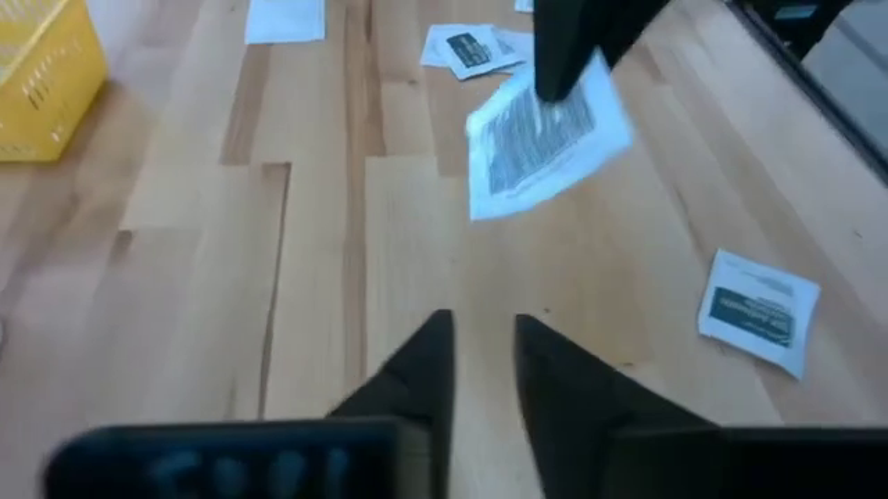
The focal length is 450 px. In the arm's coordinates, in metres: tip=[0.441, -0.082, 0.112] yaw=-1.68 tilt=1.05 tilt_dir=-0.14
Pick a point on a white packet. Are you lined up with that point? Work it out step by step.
White packet: at (756, 309)
Going straight down, the gripper lands at: (462, 448)
Gap right in the image ~ 0.146 m
Gap up in the image ~ 0.063 m
Image right, in the arm's axes = (cos(yaw), sin(yaw)) = (cos(-1.68), sin(-1.68)) = (-0.109, -0.994)
Image up, in the arm's axes = (-sin(yaw), cos(yaw)) = (0.994, -0.109)
Move = gap right * image right + gap up * image up = 0.146 * (-0.109, -0.994) + 0.063 * (0.994, -0.109) = (0.047, -0.152) m
Target = tip + move = (0.441, -0.082) + (0.047, -0.152) = (0.488, -0.234) m
Distance to move = sqrt(0.047**2 + (-0.152)**2) = 0.159 m
Lined up (within 0.02 m)? 0.159 >= 0.02, so no
